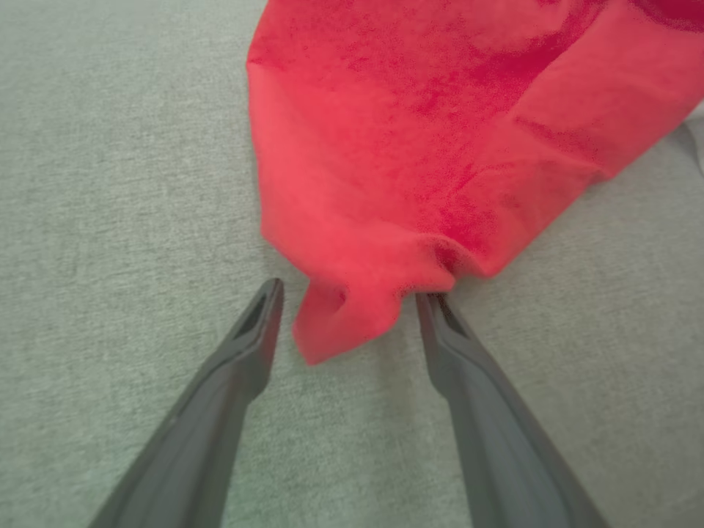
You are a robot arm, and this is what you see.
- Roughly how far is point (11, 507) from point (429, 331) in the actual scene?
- around 12.9 centimeters
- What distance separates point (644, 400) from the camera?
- around 12.7 centimeters
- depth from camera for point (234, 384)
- around 7.5 centimeters
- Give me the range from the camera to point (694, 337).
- around 14.2 centimeters
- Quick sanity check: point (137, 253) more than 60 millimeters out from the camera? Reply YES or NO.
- YES
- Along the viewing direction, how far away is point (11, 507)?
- around 9.0 centimeters
